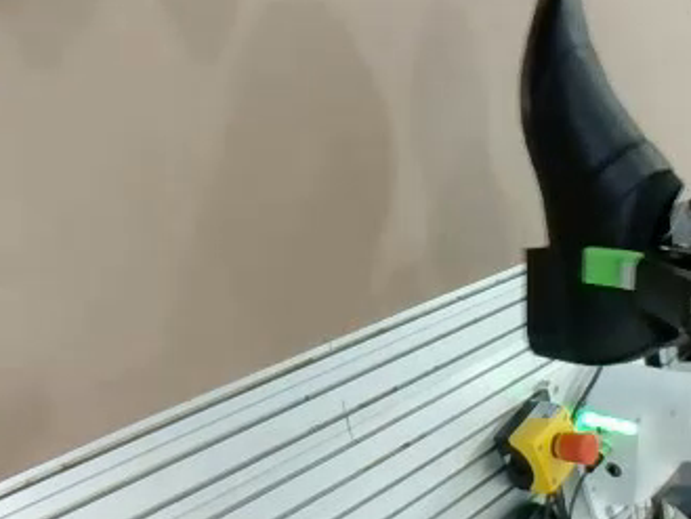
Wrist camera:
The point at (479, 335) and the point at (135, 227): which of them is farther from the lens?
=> The point at (479, 335).
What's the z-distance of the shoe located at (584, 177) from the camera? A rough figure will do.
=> 46 centimetres.
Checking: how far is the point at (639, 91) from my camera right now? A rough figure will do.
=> 80 centimetres.
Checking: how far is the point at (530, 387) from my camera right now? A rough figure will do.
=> 87 centimetres.
